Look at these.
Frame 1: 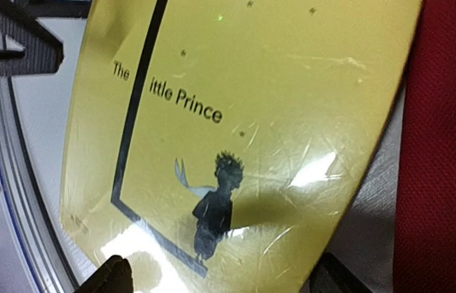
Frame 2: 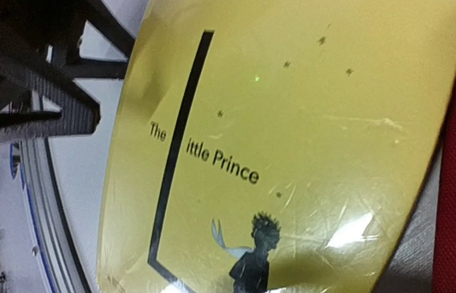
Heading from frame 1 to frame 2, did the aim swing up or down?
Up.
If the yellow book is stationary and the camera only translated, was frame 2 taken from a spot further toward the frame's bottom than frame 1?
No.
